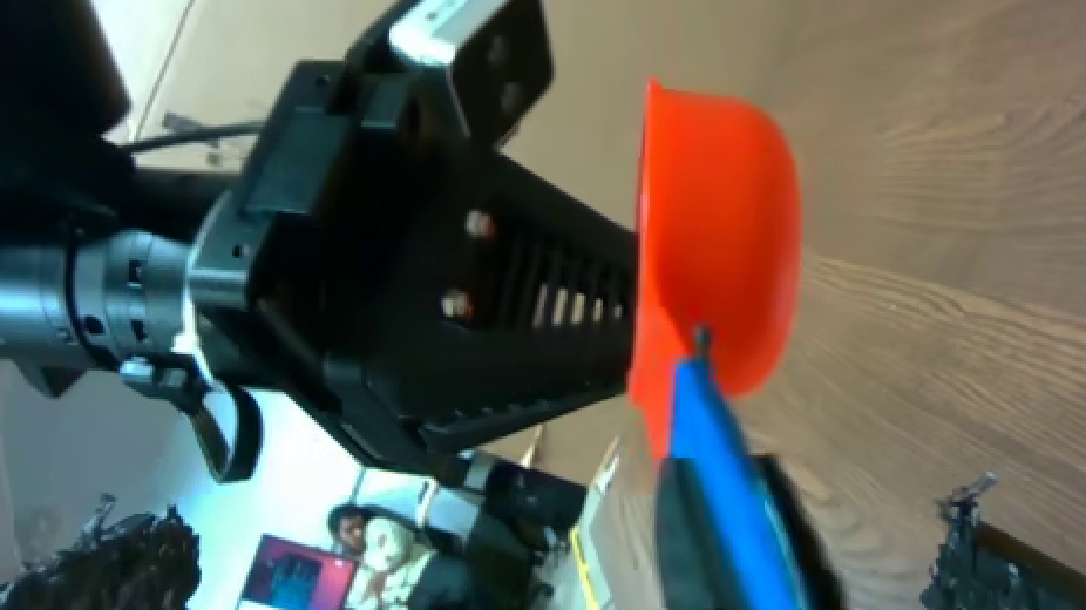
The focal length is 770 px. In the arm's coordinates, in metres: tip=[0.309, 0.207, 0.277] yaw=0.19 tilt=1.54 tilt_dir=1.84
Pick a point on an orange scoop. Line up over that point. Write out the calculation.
Orange scoop: at (721, 193)
Spot straight below the gripper: right of the picture
Error right in the picture: about 0.034 m (as if seen from straight overhead; perspective puts the point's pixel left of the landing spot)
Error up in the picture: about 0.051 m
Picture right, in the arm's axes = (cos(yaw), sin(yaw)) = (cos(0.19), sin(0.19)) = (0.982, 0.189)
Picture up, in the arm's axes = (-sin(yaw), cos(yaw)) = (-0.189, 0.982)
Move = error right * picture right + error up * picture up = 0.034 * (0.982, 0.189) + 0.051 * (-0.189, 0.982) = (0.024, 0.057) m
Target = tip + move = (0.309, 0.207) + (0.024, 0.057) = (0.333, 0.264) m
Length of the move = sqrt(0.024^2 + 0.057^2) = 0.062 m
Lined up to begin with (within 0.02 m)? 0.062 >= 0.02, so no
